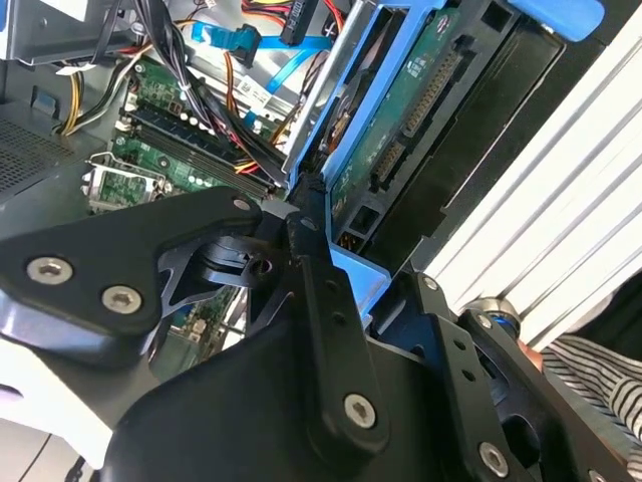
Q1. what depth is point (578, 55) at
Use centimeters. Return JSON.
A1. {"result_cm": 17.1}

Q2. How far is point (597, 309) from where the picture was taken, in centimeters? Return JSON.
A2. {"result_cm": 66.4}

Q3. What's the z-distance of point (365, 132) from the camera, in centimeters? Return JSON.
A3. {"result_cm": 13.9}

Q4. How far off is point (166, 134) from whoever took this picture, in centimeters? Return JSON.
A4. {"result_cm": 34.8}

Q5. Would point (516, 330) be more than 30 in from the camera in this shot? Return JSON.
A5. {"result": false}

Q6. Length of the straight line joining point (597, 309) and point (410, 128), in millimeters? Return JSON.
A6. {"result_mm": 720}

